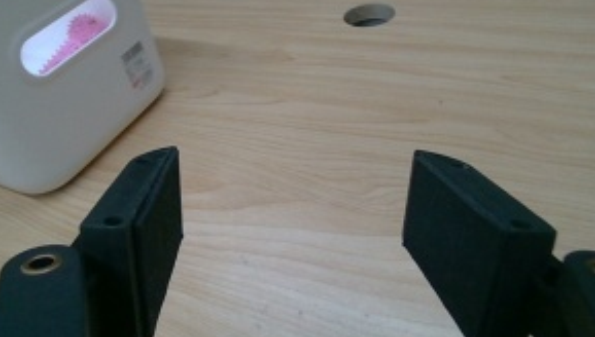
The camera is separated from the label located at (138, 66) by 35.2 cm.
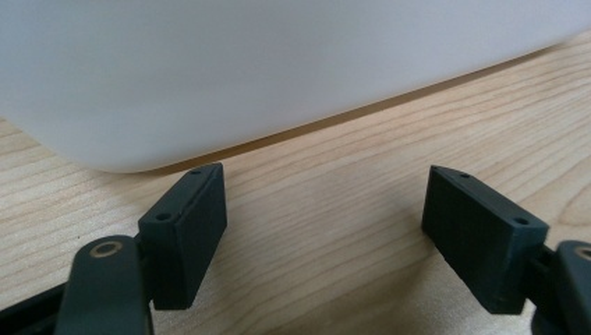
The camera is separated from the spot at pixel (259, 92) by 9.4 cm.
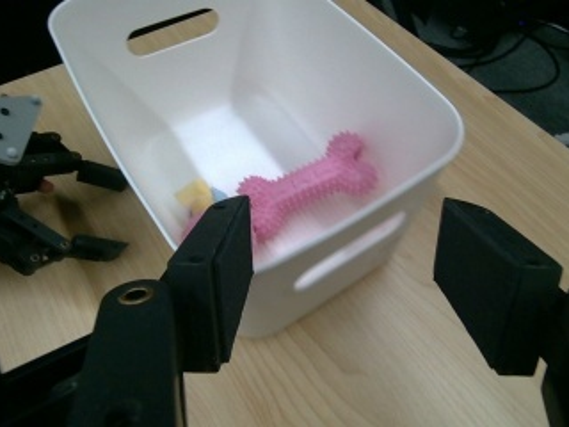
The camera is separated from the spot at pixel (331, 104) by 34.0 cm.
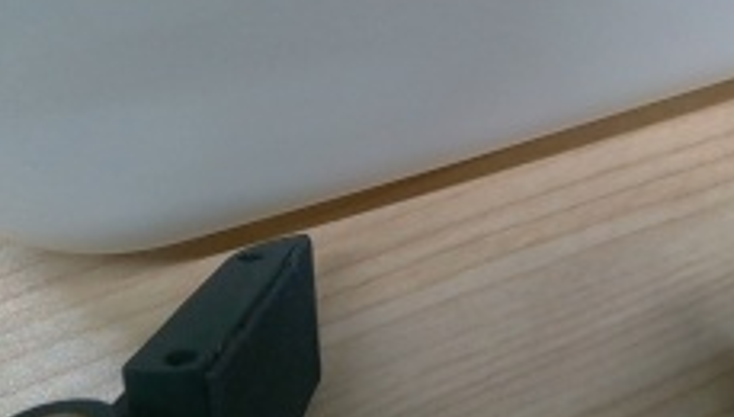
The camera is separated from the bin wall located at (434, 8) by 8.8 cm.
